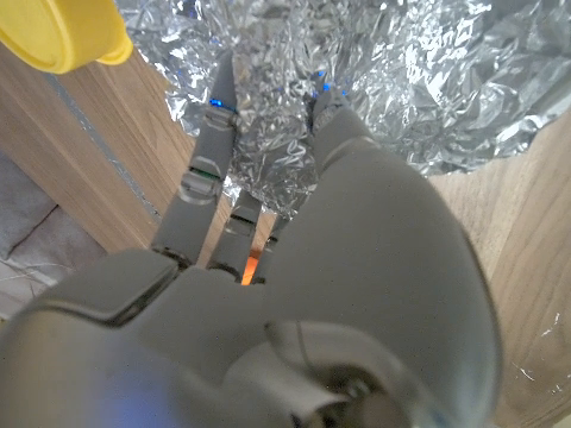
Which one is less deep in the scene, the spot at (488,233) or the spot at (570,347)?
The spot at (488,233)
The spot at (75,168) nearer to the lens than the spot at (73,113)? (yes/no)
No
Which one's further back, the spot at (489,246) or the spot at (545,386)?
The spot at (545,386)
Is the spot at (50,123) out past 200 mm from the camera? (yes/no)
Yes
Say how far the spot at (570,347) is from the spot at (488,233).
139 mm
